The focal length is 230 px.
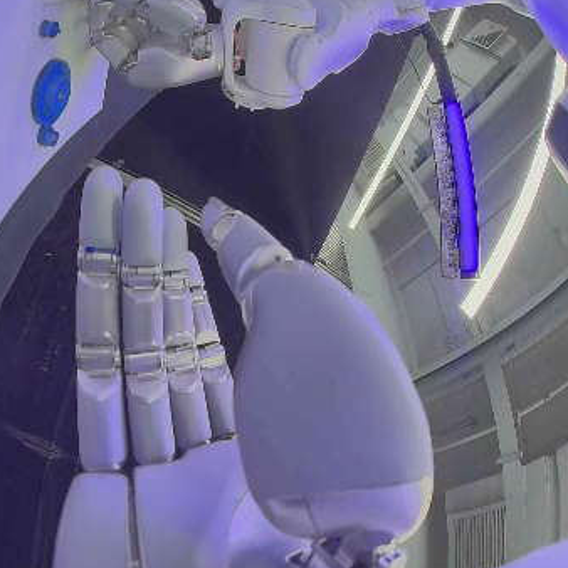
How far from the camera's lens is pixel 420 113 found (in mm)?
2888

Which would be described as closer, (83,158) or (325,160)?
(83,158)

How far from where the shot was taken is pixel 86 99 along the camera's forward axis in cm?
21.2

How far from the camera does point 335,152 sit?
1.243 metres

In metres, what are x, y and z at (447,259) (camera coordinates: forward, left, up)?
(0.499, -0.416, 0.054)

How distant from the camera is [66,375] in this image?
0.488 m

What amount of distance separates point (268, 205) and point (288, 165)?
0.694ft

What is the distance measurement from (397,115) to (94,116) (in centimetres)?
395.2

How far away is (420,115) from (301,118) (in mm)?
3171

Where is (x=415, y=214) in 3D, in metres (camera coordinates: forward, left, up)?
(2.751, -1.771, 0.754)

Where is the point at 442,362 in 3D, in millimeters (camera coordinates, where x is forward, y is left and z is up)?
(1572, -1305, -476)

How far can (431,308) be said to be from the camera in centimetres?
243.4

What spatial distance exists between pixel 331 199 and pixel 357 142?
0.328 metres

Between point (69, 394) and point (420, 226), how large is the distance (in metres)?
3.419

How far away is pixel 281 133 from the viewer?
1085 mm

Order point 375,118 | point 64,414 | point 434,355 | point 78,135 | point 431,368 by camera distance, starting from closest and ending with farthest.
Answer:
point 78,135 < point 64,414 < point 375,118 < point 431,368 < point 434,355

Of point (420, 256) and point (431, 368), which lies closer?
point (431, 368)

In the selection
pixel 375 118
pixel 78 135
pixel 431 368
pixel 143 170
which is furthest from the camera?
pixel 431 368

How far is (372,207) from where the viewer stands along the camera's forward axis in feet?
10.487

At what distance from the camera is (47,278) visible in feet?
1.561

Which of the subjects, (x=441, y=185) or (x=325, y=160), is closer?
(x=441, y=185)

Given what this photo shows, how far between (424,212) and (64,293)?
2942 mm

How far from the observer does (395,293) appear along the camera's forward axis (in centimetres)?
282.3
